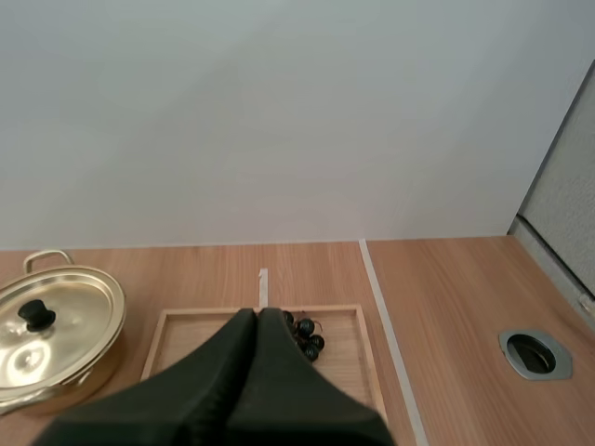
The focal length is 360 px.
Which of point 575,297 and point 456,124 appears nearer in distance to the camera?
point 456,124

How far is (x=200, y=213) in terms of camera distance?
0.547 metres

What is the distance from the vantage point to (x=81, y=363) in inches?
14.89

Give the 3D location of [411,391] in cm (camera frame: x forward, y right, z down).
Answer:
(43.7, 13.4, 20.2)

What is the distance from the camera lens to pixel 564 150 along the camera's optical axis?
53.0 cm

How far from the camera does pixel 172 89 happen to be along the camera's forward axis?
44.3cm

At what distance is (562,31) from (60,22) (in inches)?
22.99

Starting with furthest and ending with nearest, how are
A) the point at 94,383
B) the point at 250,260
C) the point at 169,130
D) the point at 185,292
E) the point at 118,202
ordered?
the point at 250,260 → the point at 185,292 → the point at 118,202 → the point at 169,130 → the point at 94,383

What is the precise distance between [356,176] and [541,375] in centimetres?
35.4

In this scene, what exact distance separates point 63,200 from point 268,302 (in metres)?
0.336

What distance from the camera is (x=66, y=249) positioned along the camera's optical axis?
0.574 metres

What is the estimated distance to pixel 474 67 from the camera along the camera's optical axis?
452mm

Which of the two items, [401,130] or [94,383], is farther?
[401,130]

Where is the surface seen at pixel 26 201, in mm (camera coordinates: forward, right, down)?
(516, -398, -37)

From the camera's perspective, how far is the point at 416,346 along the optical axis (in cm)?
49.3

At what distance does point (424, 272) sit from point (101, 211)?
1.726 feet

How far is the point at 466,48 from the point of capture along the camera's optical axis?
0.438 m

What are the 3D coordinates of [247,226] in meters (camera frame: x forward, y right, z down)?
(0.568, -0.085, 0.000)

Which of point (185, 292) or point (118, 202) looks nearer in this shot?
point (118, 202)

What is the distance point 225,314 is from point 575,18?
1.922ft

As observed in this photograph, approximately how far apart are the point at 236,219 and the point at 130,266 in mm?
219

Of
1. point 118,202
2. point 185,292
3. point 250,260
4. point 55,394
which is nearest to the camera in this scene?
point 55,394

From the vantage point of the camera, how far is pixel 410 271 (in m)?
0.620
